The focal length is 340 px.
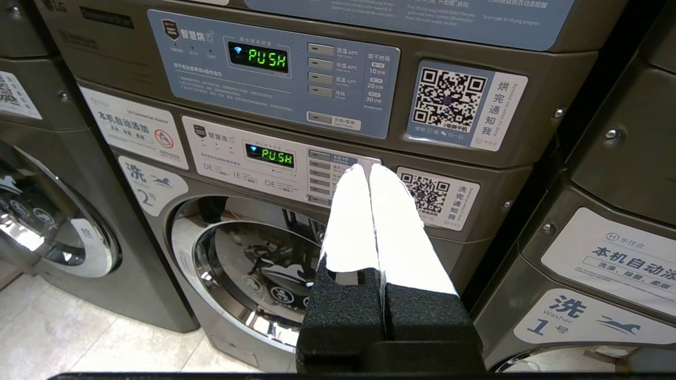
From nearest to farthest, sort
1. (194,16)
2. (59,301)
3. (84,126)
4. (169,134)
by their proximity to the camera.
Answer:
1. (194,16)
2. (169,134)
3. (84,126)
4. (59,301)

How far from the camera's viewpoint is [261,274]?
28.52 inches

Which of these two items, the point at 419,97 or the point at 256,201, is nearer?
the point at 419,97

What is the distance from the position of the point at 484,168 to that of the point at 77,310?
1.510 meters

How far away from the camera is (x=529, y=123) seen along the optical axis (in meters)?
0.344

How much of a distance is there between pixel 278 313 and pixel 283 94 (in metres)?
0.575

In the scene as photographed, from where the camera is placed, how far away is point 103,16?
397 mm

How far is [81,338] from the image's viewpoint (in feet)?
3.928

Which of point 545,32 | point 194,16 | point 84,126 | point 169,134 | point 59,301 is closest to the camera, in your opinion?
point 545,32

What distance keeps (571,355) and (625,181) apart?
0.326 metres

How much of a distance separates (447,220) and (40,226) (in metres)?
1.042

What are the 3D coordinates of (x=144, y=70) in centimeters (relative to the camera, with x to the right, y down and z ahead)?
(-24.3, -15.0, 43.2)

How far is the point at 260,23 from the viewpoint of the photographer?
0.341 metres

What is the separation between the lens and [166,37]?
1.267 feet

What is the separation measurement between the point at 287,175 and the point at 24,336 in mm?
1368

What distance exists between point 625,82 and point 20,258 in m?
1.762

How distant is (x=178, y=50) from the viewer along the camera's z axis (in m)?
0.393

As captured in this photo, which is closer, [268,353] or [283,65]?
[283,65]

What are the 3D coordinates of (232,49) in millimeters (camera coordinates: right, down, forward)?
(-114, -152, 370)

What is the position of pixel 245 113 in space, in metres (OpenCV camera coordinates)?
(-0.114, -0.095, 0.423)

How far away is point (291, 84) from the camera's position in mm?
378

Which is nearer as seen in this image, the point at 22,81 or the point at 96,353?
the point at 22,81

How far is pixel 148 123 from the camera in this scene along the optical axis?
19.74 inches
